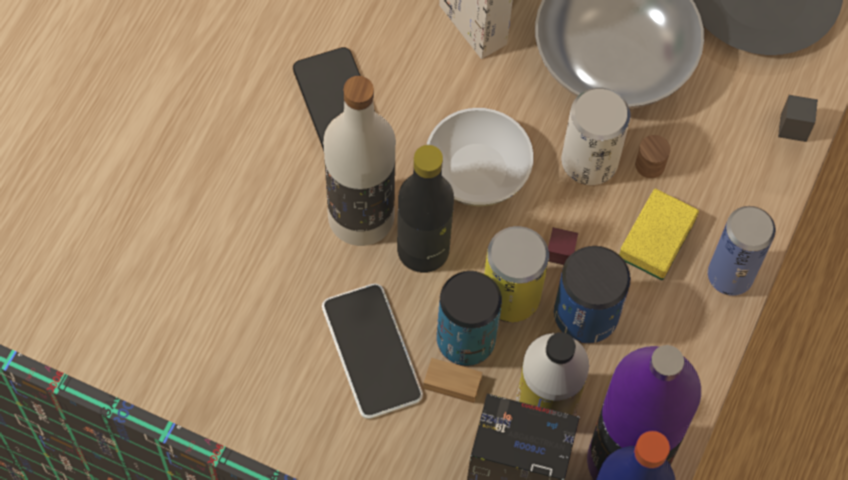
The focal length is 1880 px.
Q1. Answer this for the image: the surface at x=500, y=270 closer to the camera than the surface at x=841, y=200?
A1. Yes

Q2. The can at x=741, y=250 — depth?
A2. 2.00m

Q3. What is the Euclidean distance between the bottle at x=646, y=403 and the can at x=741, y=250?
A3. 0.29m

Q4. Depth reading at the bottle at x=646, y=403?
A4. 1.79m

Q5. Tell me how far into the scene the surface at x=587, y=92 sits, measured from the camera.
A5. 2.08m

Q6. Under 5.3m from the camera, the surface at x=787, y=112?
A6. Yes

